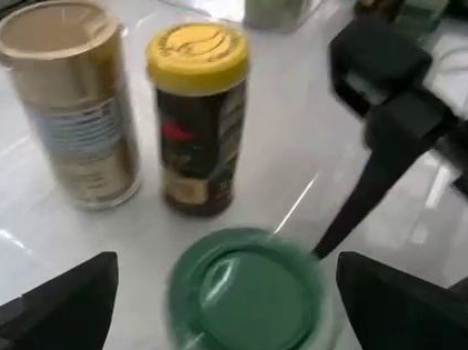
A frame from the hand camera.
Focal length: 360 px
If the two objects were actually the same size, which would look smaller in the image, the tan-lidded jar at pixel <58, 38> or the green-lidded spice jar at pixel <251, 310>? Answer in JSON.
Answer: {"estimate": "the tan-lidded jar"}
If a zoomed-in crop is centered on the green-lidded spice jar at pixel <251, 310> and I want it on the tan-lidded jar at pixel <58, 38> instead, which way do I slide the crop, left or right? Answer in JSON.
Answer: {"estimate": "left"}
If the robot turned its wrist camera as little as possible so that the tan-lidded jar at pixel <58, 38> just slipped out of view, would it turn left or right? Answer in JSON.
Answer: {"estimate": "right"}
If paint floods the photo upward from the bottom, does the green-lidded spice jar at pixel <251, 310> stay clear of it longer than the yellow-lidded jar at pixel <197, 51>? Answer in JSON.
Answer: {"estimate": "no"}
